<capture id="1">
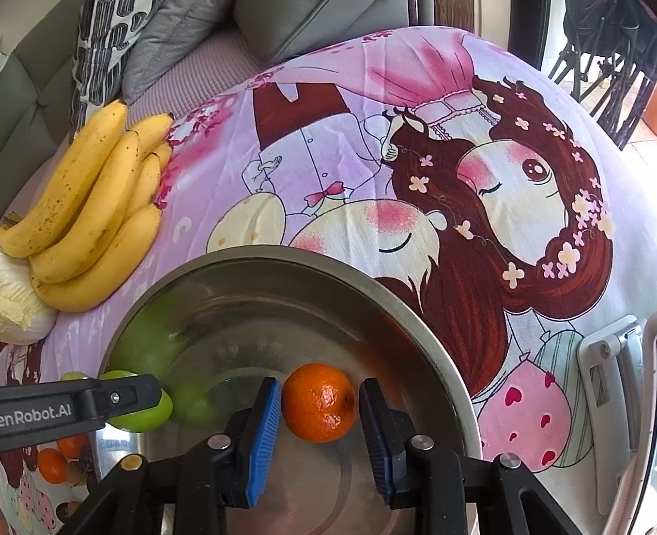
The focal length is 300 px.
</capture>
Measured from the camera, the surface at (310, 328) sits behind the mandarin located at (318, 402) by forty-four millimetres.
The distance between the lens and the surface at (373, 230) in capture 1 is one hundred sixty-eight millimetres.
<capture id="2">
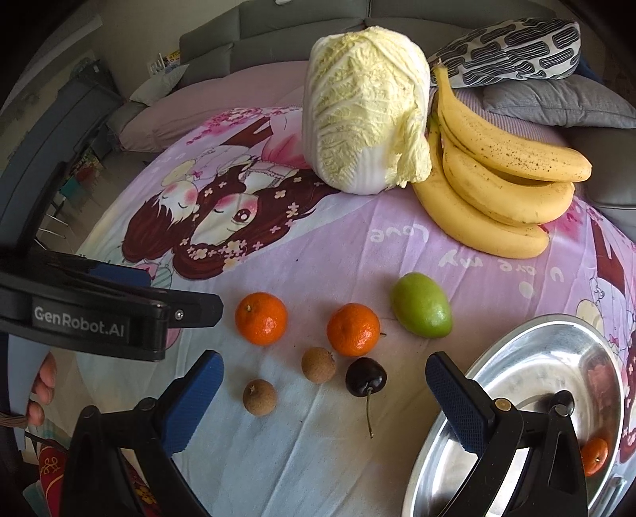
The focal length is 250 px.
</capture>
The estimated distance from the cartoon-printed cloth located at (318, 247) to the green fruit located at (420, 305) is one hundred eight millimetres.
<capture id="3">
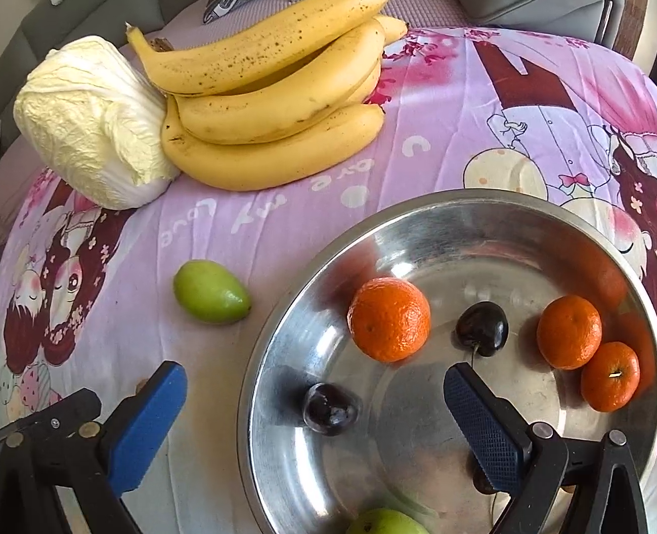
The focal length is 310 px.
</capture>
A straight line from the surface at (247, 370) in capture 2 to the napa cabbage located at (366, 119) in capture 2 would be two hundred nine millimetres long.
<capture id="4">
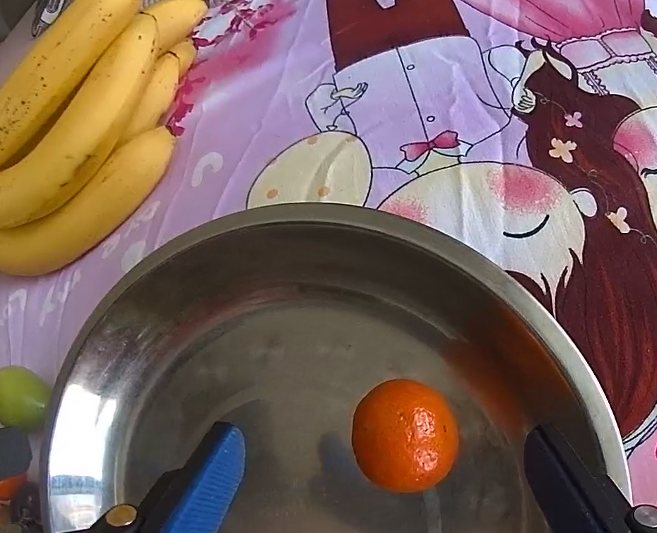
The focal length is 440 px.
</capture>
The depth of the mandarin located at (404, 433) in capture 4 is one hundred nineteen millimetres.
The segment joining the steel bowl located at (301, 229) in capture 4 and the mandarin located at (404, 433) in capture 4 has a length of eighty-two millimetres.
